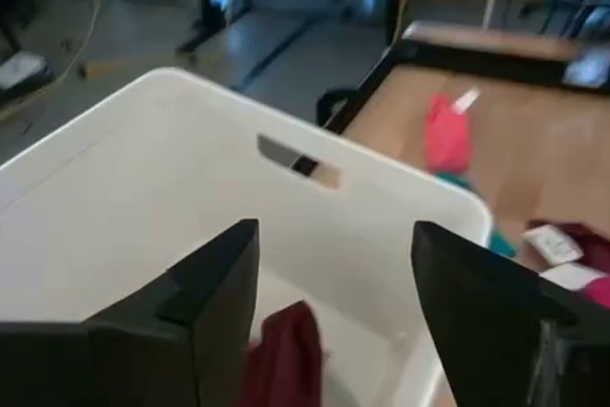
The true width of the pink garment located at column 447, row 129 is 5.9 cm.
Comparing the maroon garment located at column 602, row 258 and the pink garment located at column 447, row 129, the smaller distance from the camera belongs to the maroon garment.
